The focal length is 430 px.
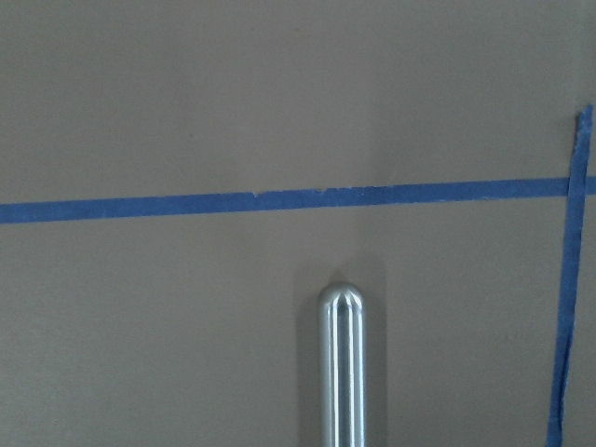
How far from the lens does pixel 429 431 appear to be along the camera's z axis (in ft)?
0.814

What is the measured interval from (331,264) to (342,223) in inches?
0.88

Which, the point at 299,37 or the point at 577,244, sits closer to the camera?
the point at 299,37

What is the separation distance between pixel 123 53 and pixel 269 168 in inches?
3.36

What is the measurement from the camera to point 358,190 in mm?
219

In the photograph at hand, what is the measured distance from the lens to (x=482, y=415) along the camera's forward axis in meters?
0.248

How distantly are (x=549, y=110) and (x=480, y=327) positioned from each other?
11.8 centimetres

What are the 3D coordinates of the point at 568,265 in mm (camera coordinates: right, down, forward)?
(145, 21, 233)

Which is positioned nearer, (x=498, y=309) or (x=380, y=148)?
(x=380, y=148)

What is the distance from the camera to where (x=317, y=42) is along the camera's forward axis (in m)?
0.204

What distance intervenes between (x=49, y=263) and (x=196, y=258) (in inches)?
2.88

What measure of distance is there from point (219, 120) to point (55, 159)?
3.19 inches

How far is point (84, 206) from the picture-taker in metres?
0.213

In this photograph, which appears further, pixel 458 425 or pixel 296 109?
pixel 458 425

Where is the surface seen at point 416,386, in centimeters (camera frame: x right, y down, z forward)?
(6.6, 8.9, 24.2)

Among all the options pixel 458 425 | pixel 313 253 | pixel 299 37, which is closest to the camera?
pixel 299 37

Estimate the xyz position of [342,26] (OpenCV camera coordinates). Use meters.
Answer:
(0.020, -0.093, 0.203)

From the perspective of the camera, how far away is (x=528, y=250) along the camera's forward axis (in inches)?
9.03

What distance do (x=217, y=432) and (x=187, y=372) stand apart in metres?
0.040

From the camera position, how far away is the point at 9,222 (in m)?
0.213

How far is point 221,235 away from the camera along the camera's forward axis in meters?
0.219

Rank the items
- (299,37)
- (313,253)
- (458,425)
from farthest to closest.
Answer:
(458,425), (313,253), (299,37)

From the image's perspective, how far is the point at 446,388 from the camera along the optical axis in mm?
243
